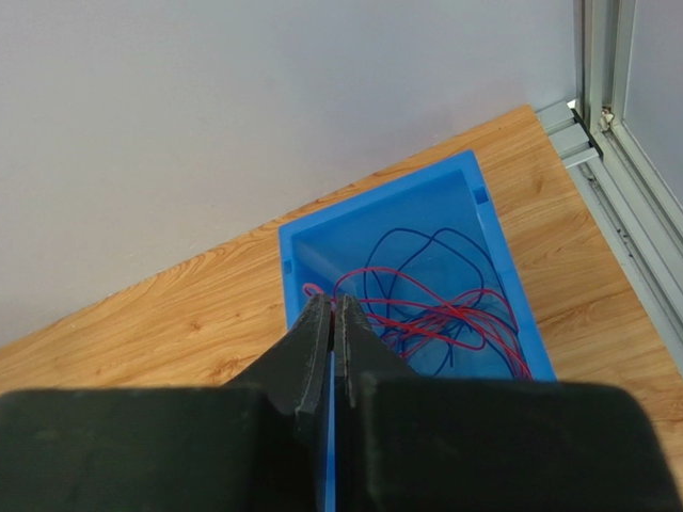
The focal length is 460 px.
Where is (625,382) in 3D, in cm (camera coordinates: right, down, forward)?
(19.4, 8.7, 31.7)

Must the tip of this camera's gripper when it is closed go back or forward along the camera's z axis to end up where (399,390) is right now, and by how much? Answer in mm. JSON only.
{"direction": "back", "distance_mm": 115}

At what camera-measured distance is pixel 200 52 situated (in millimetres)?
324

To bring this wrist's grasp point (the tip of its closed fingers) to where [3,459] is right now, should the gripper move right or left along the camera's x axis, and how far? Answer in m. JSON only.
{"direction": "left", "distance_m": 0.019}

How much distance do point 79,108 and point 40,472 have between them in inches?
15.03

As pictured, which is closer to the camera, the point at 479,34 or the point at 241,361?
the point at 479,34

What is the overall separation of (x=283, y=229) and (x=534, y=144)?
0.785 ft

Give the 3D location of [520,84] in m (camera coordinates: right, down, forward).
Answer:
(0.160, -0.153, 0.411)

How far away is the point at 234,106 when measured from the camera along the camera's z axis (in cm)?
37.1

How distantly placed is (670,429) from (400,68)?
1.043 ft

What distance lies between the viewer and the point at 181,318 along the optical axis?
20.38 inches

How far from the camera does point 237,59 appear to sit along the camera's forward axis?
0.335 m

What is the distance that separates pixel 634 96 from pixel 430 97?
0.167 meters

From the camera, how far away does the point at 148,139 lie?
15.06 inches

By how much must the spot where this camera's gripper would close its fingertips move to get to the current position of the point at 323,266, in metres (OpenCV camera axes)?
(-0.011, -0.008, 0.226)

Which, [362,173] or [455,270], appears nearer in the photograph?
[455,270]

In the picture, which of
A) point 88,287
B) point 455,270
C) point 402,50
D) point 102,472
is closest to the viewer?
point 102,472

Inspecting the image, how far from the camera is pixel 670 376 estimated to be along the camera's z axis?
307 mm

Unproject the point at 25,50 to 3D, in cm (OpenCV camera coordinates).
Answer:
(-21.1, -13.7, 29.7)

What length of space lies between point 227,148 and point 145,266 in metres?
0.220

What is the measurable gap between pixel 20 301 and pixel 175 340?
22.1 centimetres

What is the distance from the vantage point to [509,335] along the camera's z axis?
1.161ft

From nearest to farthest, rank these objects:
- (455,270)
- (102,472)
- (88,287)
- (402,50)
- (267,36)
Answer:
(102,472)
(267,36)
(402,50)
(455,270)
(88,287)

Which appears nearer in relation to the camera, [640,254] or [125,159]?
[640,254]

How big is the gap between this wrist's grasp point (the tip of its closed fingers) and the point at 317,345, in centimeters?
5.0

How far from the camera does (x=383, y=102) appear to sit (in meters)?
0.399

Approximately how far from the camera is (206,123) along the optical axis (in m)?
0.380
